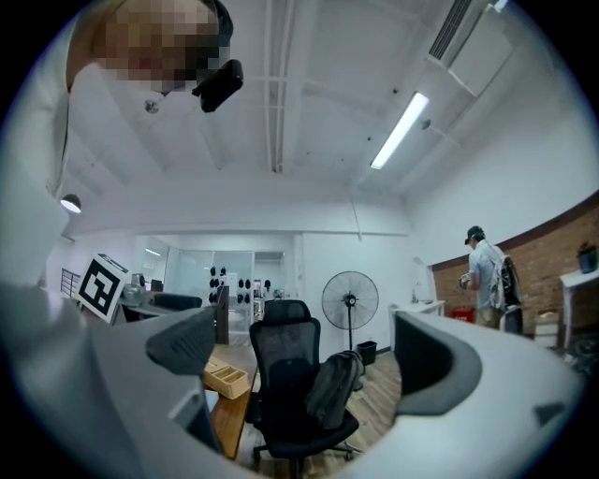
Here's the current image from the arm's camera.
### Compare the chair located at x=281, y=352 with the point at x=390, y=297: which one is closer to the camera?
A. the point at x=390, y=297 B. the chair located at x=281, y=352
B

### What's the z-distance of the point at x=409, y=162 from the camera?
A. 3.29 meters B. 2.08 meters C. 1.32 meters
B

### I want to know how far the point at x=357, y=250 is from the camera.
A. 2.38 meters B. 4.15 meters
A

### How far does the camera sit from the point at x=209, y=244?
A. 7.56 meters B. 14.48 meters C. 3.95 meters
C

